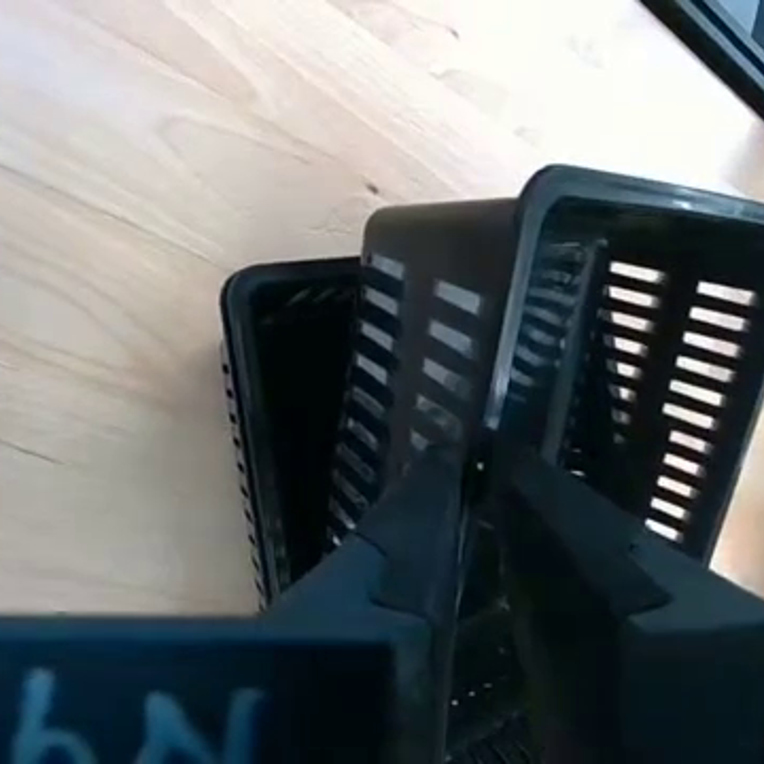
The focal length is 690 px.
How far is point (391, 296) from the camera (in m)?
0.133
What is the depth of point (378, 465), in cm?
13.7
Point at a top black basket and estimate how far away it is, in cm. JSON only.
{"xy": [576, 306], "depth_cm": 16.4}
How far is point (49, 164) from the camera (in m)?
0.177
